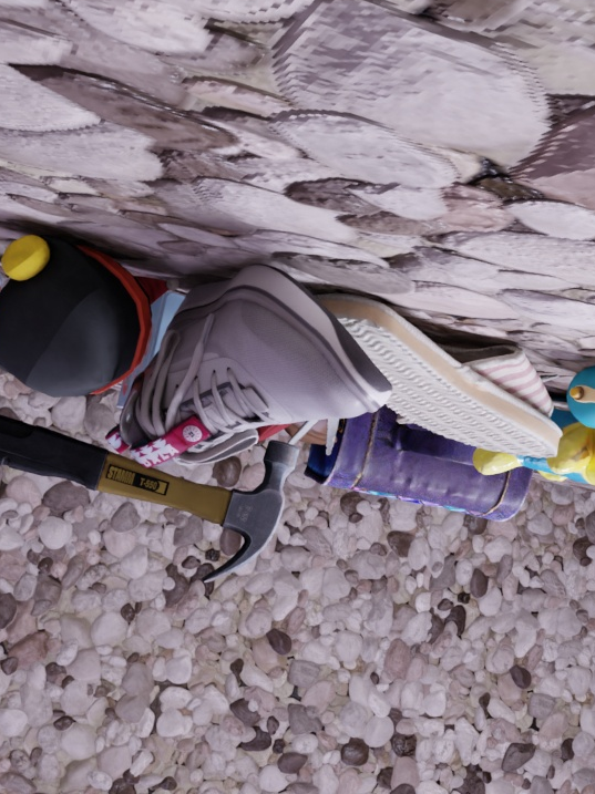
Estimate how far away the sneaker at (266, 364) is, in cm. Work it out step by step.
Opposite edges: (109, 444), (372, 361)
True size across the line of sight ≈ 16.9 cm
Size in pixels = sqrt((372 - 109)^2 + (444 - 361)^2) = 276 px
Focal length ≈ 1020 px
Depth = focal length * true size / size in pixels = 1020 * 16.9 / 276 = 62.5 cm
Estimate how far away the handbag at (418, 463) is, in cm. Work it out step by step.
Opposite edges: (310, 446), (528, 491)
True size across the line of sight ≈ 23.2 cm
Size in pixels = sqrt((528 - 310)^2 + (491 - 446)^2) = 223 px
Depth = focal length * true size / size in pixels = 1020 * 23.2 / 223 = 106.1 cm
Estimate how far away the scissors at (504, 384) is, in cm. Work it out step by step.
Opposite edges: (398, 415), (570, 414)
True size across the line of sight ≈ 14.8 cm
Size in pixels = sqrt((570 - 398)^2 + (415 - 414)^2) = 172 px
Depth = focal length * true size / size in pixels = 1020 * 14.8 / 172 = 87.8 cm
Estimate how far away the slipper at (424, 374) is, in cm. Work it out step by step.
Opposite edges: (317, 297), (555, 454)
True size across the line of sight ≈ 20.2 cm
Size in pixels = sqrt((555 - 317)^2 + (454 - 297)^2) = 285 px
Depth = focal length * true size / size in pixels = 1020 * 20.2 / 285 = 72.3 cm
